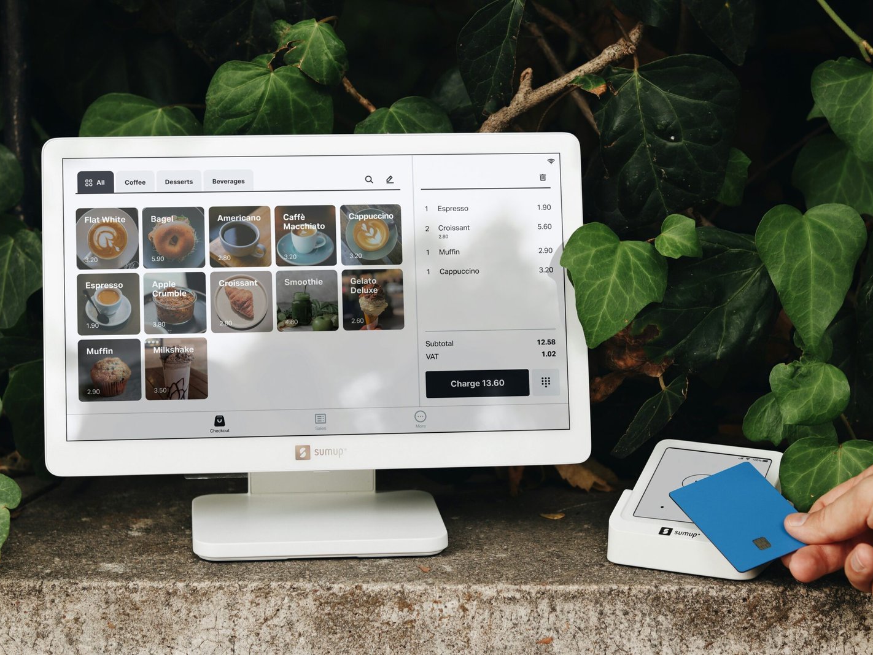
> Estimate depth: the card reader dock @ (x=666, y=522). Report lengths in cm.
Roughly 64.3 centimetres.
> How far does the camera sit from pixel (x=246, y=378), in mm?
It's about 664 millimetres away.
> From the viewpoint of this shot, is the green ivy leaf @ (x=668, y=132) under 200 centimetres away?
Yes
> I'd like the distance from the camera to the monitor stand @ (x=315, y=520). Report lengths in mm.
Roughly 671 millimetres.
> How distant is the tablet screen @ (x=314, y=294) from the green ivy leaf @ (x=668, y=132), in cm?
My estimate is 27.4 centimetres.
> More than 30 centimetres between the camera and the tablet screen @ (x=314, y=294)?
Yes
